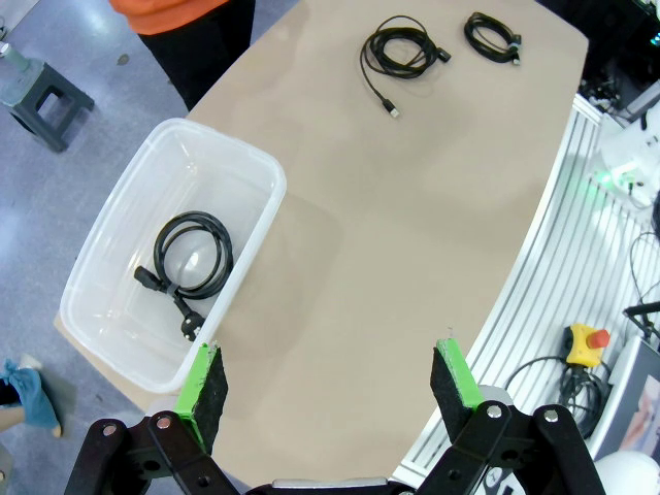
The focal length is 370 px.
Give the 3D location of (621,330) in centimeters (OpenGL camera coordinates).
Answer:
(69.9, -18.1, -68.6)

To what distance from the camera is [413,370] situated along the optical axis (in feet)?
1.709

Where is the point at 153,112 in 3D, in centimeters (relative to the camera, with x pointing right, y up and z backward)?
(-84.1, 68.0, -157.6)

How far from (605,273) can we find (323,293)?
2.233 feet

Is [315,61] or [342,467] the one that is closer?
[342,467]

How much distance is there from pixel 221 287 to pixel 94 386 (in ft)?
4.274

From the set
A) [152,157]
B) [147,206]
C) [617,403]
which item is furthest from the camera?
[617,403]

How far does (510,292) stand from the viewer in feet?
2.278

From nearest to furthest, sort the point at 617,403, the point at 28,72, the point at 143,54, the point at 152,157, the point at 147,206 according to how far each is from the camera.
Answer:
the point at 152,157 → the point at 147,206 → the point at 617,403 → the point at 28,72 → the point at 143,54

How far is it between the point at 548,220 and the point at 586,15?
1.501 meters

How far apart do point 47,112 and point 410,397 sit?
2236 millimetres

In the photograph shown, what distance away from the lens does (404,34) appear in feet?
2.073

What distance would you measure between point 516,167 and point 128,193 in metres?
0.622

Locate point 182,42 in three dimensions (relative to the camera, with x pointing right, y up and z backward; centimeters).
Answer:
(-32.3, 46.8, -69.2)

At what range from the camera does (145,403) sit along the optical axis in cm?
50.3

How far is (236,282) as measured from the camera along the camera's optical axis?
437 mm

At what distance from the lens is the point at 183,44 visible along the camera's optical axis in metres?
0.699

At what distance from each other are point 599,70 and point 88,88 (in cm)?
292.8

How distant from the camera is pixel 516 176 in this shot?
586 mm

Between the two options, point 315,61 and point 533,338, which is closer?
point 315,61

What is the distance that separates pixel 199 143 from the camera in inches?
19.32

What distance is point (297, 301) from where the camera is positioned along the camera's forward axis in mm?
538

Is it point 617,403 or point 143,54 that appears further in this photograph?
point 143,54
